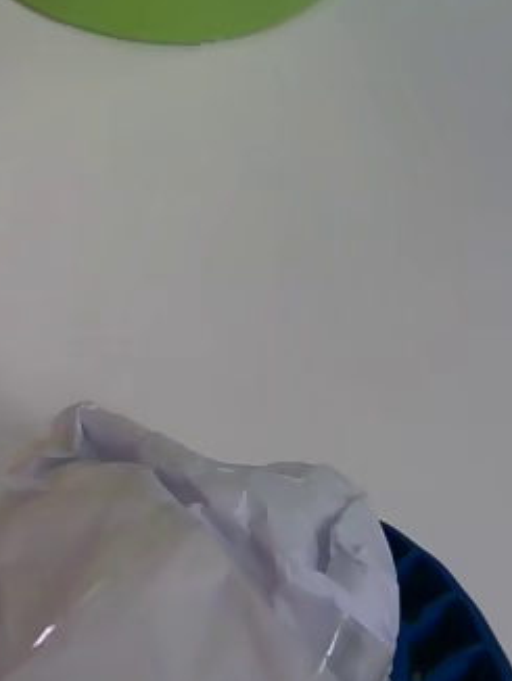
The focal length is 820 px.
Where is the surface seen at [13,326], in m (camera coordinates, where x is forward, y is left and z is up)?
(0.202, 0.061, 0.003)

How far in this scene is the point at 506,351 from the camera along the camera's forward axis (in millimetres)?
229

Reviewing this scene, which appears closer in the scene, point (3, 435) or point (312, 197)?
point (3, 435)

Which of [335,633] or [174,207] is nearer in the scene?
[335,633]

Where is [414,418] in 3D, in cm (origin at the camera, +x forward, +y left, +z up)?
(21.5, -4.0, -2.0)

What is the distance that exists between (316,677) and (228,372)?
0.399ft

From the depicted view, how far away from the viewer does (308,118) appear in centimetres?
24.8

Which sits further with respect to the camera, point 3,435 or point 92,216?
point 92,216

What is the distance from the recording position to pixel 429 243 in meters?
0.239

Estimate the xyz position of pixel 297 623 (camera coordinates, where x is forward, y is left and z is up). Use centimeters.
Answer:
(9.7, -0.5, -3.2)

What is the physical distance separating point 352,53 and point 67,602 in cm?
21.6

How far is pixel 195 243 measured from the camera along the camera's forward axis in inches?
8.77

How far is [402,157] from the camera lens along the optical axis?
0.249 metres

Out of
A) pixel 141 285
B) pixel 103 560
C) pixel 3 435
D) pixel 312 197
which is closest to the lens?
pixel 103 560

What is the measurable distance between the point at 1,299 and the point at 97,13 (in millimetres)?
94

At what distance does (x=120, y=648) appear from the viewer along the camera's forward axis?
0.087 meters

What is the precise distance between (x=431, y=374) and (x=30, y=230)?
112 millimetres

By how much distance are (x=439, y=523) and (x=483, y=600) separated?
1.9cm

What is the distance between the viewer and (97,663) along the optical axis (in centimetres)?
8.6

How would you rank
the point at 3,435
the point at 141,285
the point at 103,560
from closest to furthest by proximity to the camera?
1. the point at 103,560
2. the point at 3,435
3. the point at 141,285

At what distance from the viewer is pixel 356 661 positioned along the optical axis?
0.320 feet

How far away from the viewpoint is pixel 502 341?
230mm

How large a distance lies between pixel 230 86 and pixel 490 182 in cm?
8.3
